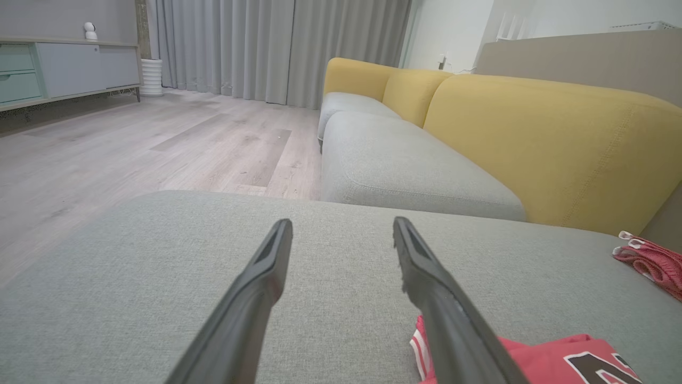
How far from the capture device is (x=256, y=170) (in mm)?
1467

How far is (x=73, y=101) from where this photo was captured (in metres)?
2.15

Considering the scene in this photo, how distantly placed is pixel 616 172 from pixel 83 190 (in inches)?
70.45

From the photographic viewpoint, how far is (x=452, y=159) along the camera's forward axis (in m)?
0.91

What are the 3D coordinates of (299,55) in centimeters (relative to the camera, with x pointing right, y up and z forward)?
(-55.2, 195.4, 341.6)

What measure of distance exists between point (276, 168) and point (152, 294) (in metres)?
1.35

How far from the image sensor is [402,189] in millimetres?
680

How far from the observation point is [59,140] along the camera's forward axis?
141.3 centimetres

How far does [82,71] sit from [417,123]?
7.900 feet

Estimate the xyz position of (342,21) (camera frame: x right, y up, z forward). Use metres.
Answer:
(0.020, 2.324, 3.267)

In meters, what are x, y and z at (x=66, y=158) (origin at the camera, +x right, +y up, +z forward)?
(-1.372, 0.224, 1.234)

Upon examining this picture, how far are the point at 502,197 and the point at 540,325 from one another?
54.6 cm

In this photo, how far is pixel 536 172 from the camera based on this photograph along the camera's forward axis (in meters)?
0.77

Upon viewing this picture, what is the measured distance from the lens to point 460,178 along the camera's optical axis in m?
0.76

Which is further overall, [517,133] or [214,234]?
[517,133]

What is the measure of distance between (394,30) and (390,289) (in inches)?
154.63

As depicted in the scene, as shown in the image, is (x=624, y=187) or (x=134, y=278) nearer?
(x=134, y=278)

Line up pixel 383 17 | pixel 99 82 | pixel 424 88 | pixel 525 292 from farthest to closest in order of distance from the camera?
pixel 383 17 > pixel 99 82 > pixel 424 88 > pixel 525 292

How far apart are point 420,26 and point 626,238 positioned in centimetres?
312.7

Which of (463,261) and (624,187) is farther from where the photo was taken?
(624,187)

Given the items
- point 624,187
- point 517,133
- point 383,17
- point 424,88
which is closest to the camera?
point 624,187

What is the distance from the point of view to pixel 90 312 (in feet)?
0.71

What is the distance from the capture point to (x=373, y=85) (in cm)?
274.1
